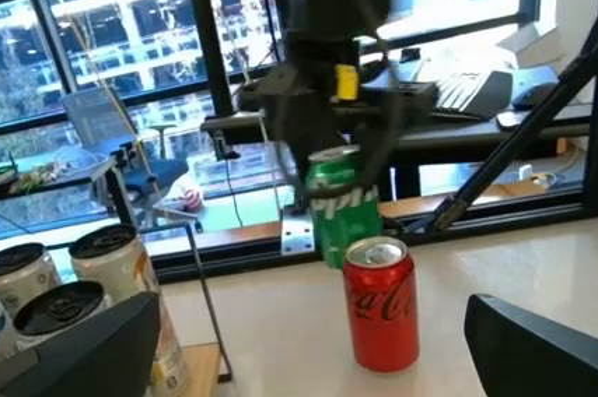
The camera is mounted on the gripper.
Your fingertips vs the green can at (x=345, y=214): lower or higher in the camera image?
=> lower
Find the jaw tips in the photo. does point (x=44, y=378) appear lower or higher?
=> lower
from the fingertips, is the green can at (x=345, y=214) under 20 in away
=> yep
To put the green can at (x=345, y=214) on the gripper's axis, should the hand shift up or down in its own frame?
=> down
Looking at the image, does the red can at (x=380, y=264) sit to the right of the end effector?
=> yep
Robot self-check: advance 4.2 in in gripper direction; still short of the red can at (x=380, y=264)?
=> yep
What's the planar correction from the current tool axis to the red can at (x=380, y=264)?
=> right by 3.7 in, then down by 3.9 in
